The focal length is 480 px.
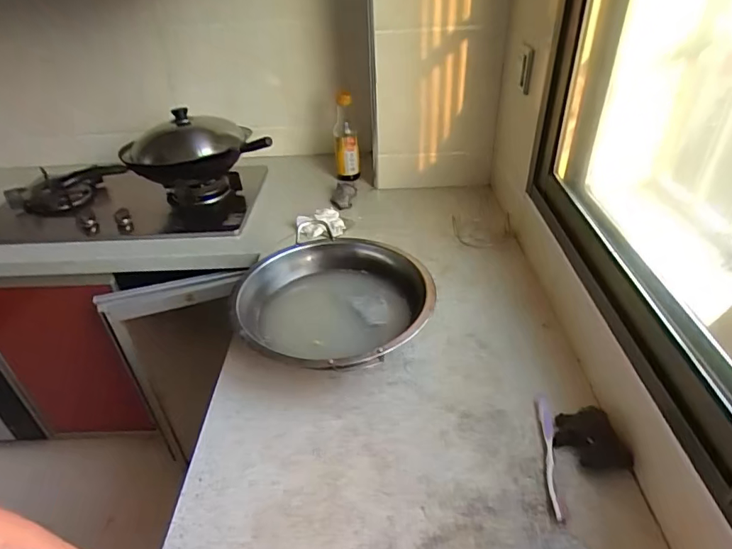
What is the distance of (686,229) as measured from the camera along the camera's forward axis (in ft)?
2.753

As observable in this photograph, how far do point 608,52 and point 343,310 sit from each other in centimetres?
60.9

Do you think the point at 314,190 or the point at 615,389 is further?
the point at 314,190

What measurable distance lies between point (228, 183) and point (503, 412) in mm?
934

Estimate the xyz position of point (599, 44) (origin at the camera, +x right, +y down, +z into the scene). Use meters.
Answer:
(0.402, -0.395, 0.825)

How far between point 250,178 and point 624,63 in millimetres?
1034

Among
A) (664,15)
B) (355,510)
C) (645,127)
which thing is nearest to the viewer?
(355,510)

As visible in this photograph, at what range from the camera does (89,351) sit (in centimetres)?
128.8

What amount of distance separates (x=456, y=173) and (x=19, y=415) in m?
1.438

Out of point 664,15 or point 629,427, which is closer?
point 629,427

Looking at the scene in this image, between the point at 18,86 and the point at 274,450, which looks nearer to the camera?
the point at 274,450

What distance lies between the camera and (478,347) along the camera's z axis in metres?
0.836

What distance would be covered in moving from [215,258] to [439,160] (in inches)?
24.88

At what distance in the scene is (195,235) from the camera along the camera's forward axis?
115.2cm

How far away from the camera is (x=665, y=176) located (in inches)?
35.87

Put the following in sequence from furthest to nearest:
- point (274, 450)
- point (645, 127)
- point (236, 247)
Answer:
point (236, 247) → point (645, 127) → point (274, 450)

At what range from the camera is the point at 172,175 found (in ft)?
3.742

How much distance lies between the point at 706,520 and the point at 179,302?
1.010 metres

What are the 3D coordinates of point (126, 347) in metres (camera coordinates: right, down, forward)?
(-0.553, 0.170, 1.110)

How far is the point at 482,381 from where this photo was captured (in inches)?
30.08

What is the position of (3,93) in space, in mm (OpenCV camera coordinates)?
(-939, -470, 1245)

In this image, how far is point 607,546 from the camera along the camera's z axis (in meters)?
0.551

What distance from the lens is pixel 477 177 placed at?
1.360 meters
